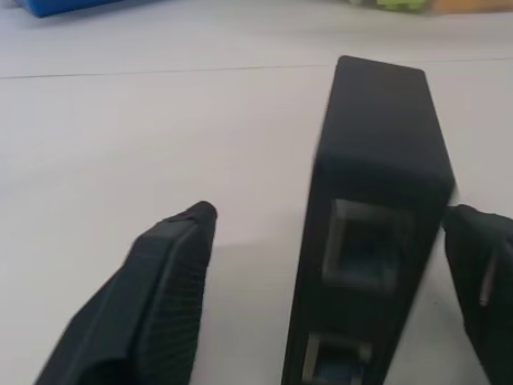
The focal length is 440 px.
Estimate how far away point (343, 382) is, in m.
0.085
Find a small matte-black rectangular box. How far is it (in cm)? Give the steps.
Pixel: (381, 189)
Opposite edges: (304, 224), (430, 247)
Size in the image = √((430 − 304)² + (247 − 224)²) = 128 px
Physical size ≈ 2.0 cm
Distance = focal length × physical size ÷ size in the image = 440 × 2.0 ÷ 128 = 6.9 cm
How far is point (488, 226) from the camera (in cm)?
8.2
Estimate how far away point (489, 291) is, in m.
0.079
